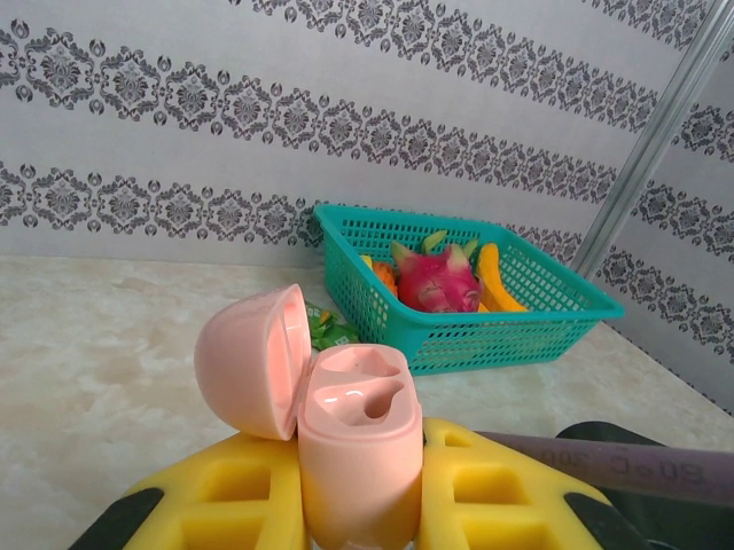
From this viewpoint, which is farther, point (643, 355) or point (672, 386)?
point (643, 355)

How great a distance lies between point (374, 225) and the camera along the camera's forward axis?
633mm

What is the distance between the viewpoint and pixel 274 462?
69 mm

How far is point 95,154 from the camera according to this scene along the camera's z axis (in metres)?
0.476

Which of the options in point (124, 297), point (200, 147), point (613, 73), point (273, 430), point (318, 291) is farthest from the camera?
point (613, 73)

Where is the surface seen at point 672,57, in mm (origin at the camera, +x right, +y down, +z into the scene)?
(514, -362, 731)

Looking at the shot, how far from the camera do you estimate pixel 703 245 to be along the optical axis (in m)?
0.729

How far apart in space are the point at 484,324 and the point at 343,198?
27.3 centimetres

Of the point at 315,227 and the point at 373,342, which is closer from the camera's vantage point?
the point at 373,342

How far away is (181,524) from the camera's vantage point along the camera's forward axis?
5.7 cm

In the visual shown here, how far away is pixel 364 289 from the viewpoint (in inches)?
19.00

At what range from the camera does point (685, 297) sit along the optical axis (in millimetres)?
751

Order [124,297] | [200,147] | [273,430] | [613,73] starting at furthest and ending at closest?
1. [613,73]
2. [200,147]
3. [124,297]
4. [273,430]

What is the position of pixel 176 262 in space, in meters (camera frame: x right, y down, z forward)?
(-0.233, -0.020, 0.571)

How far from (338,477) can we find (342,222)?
55.2 cm

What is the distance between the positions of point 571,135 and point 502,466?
786mm

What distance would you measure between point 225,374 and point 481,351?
1.545 feet

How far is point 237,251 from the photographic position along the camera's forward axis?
60.1 centimetres

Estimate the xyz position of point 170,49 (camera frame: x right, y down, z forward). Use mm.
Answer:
(-192, -233, 455)

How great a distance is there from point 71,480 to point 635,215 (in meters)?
0.914

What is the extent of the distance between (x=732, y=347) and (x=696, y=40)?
495mm

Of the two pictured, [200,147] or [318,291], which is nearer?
[200,147]

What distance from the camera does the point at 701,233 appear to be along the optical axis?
2.398 feet
